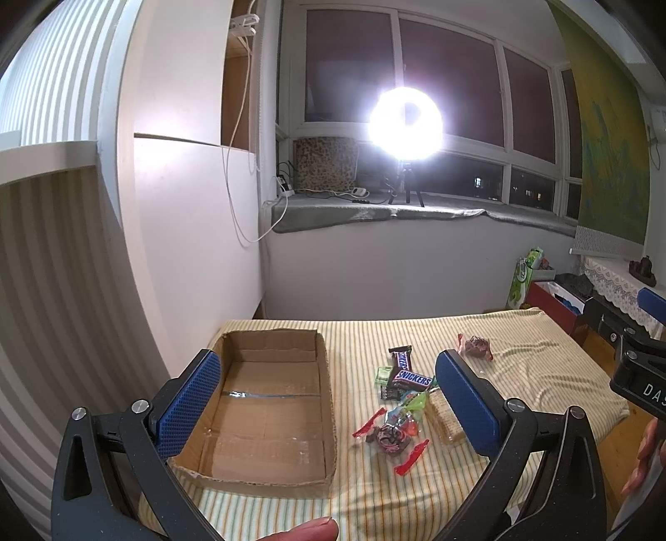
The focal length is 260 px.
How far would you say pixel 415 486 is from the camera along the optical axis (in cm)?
20.4

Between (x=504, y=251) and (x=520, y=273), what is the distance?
13.6cm

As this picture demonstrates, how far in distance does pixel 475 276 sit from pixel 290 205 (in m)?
0.787

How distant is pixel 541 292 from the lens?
0.774 m

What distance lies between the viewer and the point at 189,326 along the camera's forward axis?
389 millimetres

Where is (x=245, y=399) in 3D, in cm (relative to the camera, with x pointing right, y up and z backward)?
(-12.2, -17.8, -33.1)

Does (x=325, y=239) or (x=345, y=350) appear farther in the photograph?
(x=325, y=239)

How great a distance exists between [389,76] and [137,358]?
1810 millimetres

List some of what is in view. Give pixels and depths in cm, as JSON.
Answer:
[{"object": "lone brown wrapped candy", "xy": [477, 348], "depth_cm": 39.9}, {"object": "striped table", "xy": [520, 375], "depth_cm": 34.1}, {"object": "empty cardboard box", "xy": [266, 411], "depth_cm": 31.5}, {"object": "white wall panel", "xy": [187, 232], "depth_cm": 38.9}]

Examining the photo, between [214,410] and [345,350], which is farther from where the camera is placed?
[345,350]

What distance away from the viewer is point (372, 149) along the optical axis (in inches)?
55.09

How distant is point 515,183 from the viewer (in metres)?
1.465

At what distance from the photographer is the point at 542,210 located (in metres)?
1.519

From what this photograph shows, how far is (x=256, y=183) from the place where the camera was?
80.4cm

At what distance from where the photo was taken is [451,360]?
91 millimetres

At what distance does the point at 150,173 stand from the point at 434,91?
68.95 inches

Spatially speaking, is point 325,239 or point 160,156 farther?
point 325,239

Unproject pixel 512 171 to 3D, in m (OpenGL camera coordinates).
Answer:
(1.368, 0.794, -1.431)
